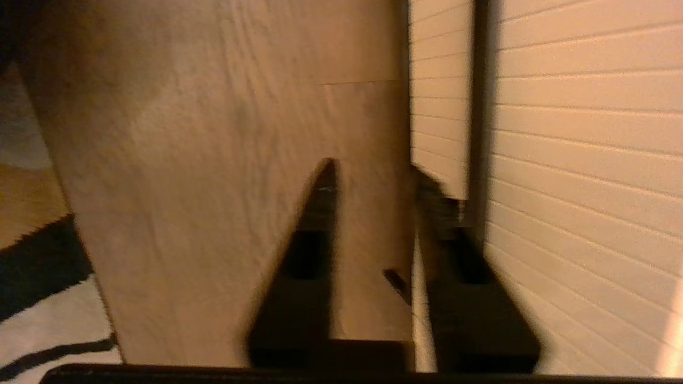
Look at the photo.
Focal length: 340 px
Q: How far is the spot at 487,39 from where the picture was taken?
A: 11 in
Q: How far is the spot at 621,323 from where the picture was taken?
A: 9 in
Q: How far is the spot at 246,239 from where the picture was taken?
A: 21 in
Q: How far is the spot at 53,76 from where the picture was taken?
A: 16 in
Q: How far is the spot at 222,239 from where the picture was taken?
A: 21 in
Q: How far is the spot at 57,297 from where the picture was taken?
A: 19 in
